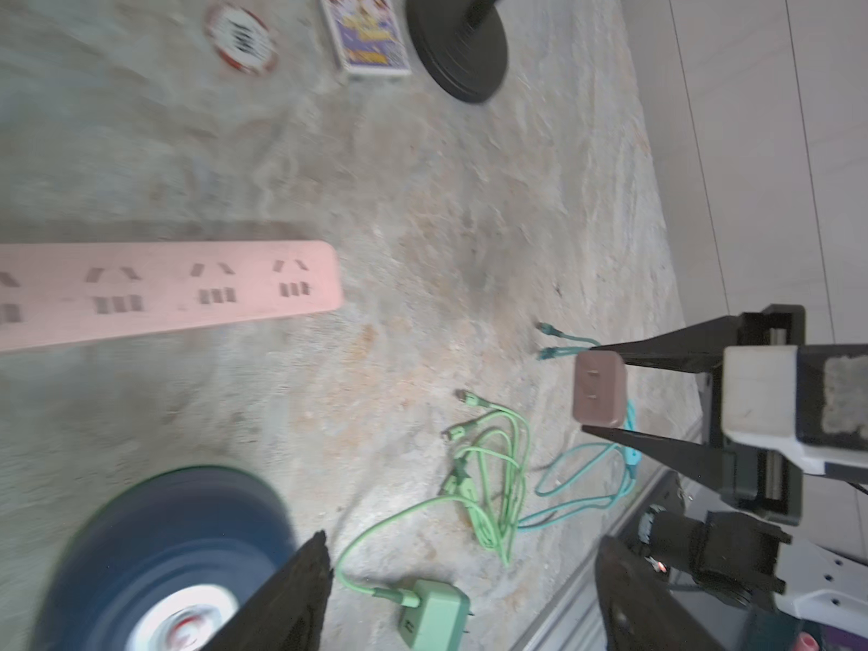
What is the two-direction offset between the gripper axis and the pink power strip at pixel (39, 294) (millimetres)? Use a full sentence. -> It's 192 millimetres to the left and 32 millimetres up in the gripper's frame.
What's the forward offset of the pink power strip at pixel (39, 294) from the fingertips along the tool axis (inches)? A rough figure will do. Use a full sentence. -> Measured along the approach axis, the fingertips are short of the pink power strip at pixel (39, 294) by 4 inches.
